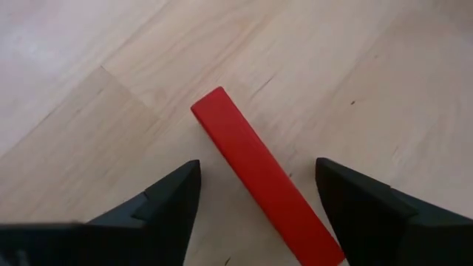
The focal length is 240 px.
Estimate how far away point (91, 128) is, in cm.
10.4
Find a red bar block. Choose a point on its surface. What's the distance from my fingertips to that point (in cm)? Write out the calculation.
Where the fingertips would meet: at (258, 171), depth: about 10.9 cm
Red bar block: at (299, 226), depth: about 8.5 cm
Ahead = object depth - fingertip depth = 8.5 - 10.9 = -2.4 cm
Right of the fingertips: about 1.2 cm
Down from the fingertips: about 1.5 cm
Straight-line distance = sqrt(ahead^2 + right^2 + down^2) = sqrt((-2.4)^2 + 1.2^2 + 1.5^2) = 3.1 cm
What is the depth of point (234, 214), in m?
0.101
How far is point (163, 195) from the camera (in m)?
0.072
